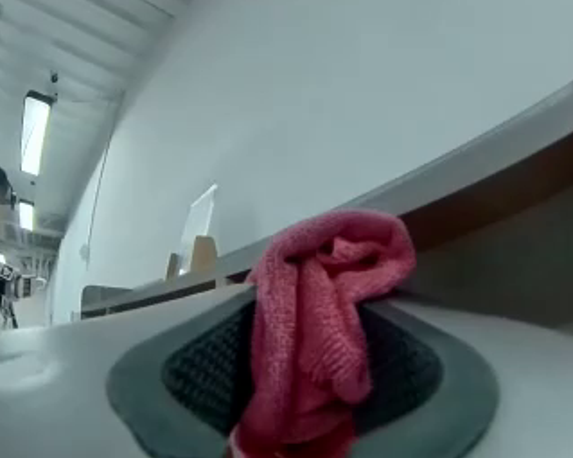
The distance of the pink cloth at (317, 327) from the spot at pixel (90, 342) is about 0.067 m.
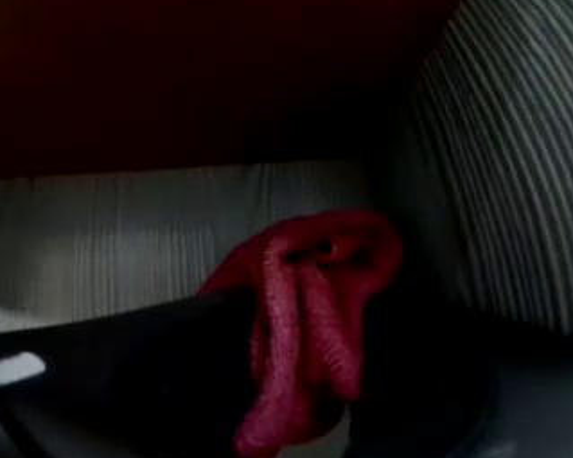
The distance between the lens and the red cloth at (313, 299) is 0.098 m.
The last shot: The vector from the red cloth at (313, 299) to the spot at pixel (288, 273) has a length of 0.012 m.
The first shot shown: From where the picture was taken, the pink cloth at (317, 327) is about 0.095 m away.
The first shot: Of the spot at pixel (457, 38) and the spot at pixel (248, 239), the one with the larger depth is the spot at pixel (248, 239).
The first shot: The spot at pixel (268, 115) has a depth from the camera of 0.379 m.
